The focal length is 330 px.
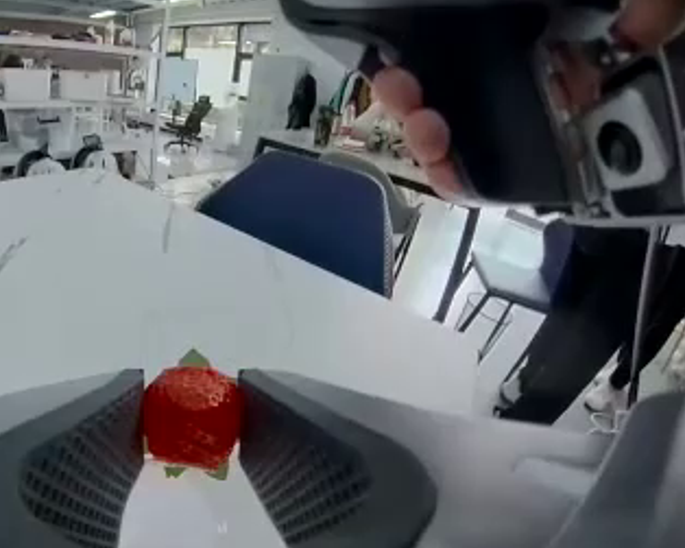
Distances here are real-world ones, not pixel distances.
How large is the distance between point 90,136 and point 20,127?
1.726 feet

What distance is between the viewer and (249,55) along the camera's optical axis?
472.8cm

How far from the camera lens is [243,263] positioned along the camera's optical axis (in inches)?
14.73

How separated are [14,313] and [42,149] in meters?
1.989

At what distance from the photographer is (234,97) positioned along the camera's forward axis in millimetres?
5059

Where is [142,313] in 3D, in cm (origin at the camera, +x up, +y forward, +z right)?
(-4.1, 25.1, -16.7)

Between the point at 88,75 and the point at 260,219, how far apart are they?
2064 mm

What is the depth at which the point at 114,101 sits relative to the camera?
5.704ft

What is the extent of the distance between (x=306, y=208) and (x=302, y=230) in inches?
1.94

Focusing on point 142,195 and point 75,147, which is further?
point 75,147

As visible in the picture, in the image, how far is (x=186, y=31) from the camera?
15.773 ft

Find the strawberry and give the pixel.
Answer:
(190, 415)

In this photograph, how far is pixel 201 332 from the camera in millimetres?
261

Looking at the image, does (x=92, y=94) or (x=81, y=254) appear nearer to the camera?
(x=81, y=254)

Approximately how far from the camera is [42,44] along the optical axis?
111.1 centimetres

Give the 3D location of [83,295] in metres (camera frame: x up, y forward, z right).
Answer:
(-0.029, 0.236, -0.225)

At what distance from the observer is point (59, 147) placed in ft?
5.094

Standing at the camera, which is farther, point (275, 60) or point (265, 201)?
point (275, 60)
